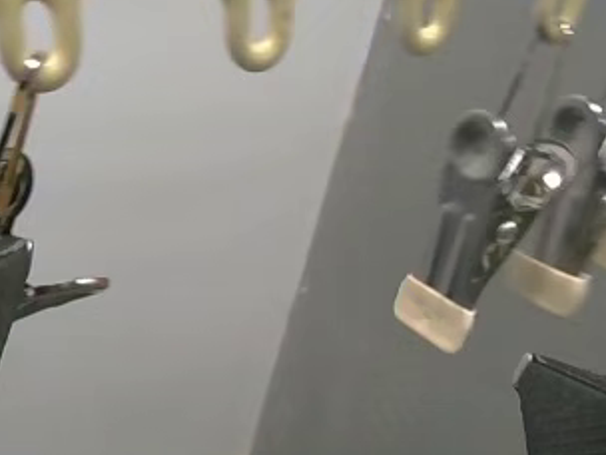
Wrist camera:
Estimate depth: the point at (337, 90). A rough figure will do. Approx. 38 in
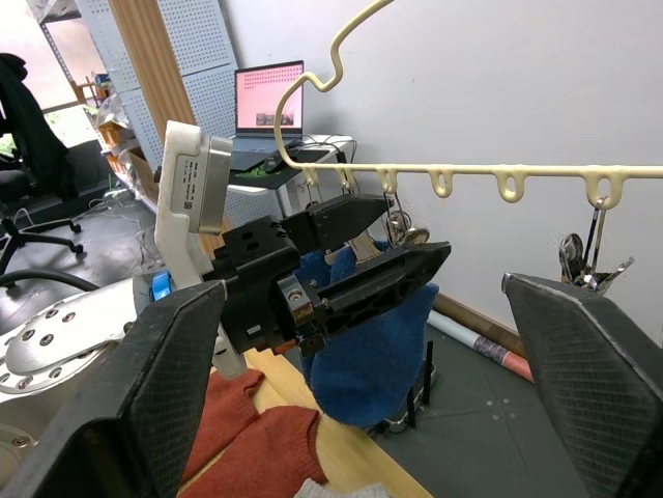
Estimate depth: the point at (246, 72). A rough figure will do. Approx. 53 in
